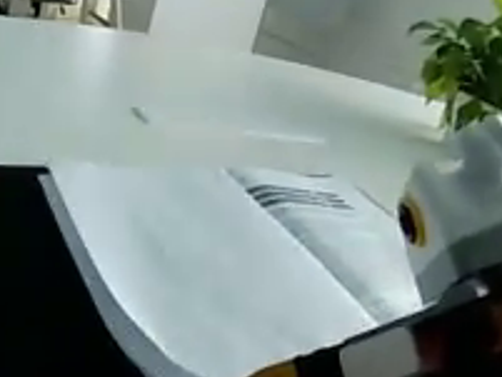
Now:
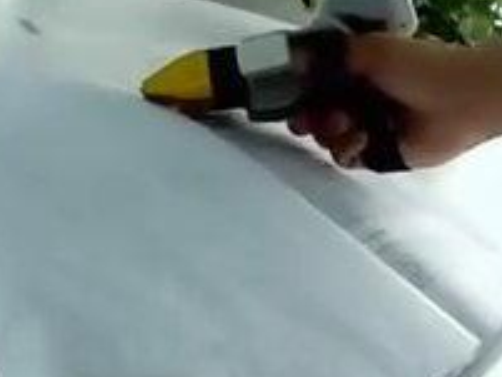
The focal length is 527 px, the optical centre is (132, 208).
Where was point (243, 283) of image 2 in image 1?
[279, 333]
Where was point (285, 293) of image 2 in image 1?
[305, 340]
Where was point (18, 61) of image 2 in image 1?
[139, 153]
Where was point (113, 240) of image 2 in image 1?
[203, 304]
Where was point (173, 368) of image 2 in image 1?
out of view
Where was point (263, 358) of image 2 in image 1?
out of view
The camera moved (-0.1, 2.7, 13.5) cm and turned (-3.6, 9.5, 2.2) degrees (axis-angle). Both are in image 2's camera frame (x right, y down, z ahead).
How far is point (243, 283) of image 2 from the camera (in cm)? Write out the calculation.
Same point in image 1: (279, 333)
Lens distortion: too large to triangulate
Estimated depth ≈ 19.8 cm
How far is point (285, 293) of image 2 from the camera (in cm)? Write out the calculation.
Same point in image 1: (305, 340)
Lens distortion: too large to triangulate
Estimated depth ≈ 19.8 cm
